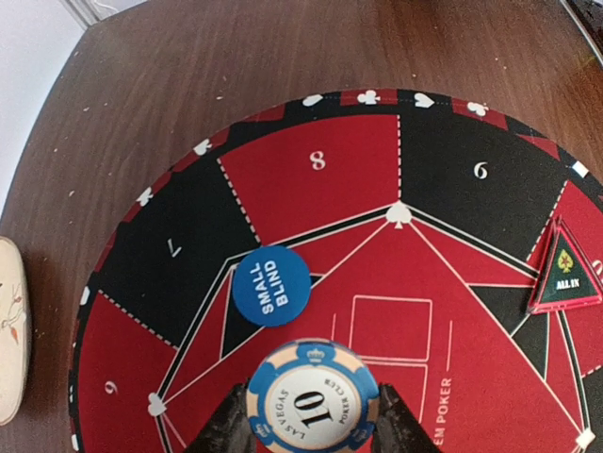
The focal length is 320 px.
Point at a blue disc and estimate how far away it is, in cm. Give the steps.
Position in the image: (270, 283)
Edges: (271, 246), (271, 326)
Apparent size = 326 - 246 = 80 px
Real size ≈ 4.7 cm
Distance = focal length * real size / apparent size = 320 * 4.7 / 80 = 18.8 cm
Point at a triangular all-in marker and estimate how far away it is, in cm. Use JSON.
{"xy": [568, 285], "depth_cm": 15.2}
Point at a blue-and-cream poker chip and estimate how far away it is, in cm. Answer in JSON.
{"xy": [313, 394], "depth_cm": 8.3}
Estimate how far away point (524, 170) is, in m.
0.183
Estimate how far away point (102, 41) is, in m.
0.333
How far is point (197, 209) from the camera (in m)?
0.212
